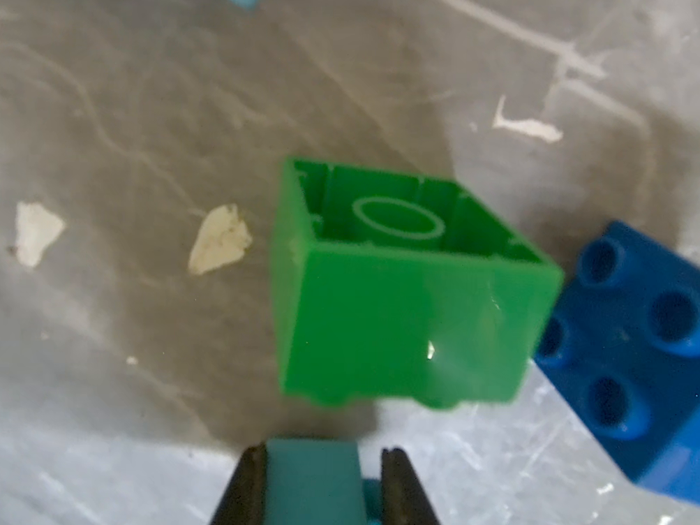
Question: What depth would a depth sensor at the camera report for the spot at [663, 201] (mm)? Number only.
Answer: 97

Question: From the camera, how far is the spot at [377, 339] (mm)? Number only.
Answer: 57

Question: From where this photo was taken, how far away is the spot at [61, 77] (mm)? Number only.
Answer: 63

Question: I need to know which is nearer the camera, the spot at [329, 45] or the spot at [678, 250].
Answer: spot at [329, 45]

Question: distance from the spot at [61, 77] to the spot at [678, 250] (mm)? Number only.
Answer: 119

